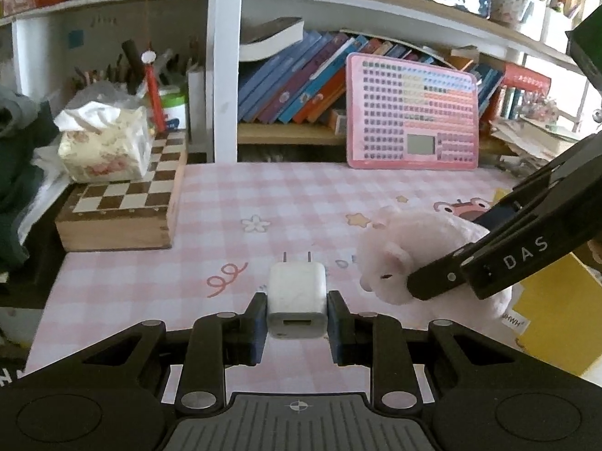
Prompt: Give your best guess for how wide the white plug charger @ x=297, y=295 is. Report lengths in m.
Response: About 0.024 metres

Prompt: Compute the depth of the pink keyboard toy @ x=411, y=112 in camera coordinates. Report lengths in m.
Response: About 0.622 metres

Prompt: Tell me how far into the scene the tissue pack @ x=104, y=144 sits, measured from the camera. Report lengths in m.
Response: About 0.366 metres

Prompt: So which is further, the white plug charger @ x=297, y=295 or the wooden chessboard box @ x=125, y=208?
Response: The wooden chessboard box

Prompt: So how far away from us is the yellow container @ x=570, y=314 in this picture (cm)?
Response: About 23.9 centimetres

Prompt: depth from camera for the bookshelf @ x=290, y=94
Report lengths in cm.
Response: About 62.9 centimetres

